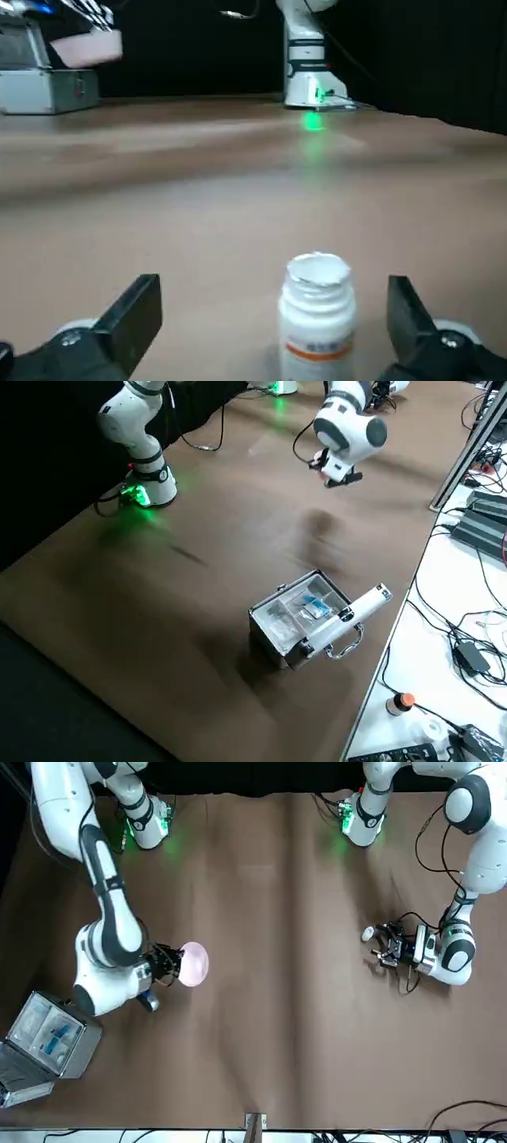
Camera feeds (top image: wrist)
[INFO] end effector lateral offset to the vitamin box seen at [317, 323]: Right 1.7 centimeters
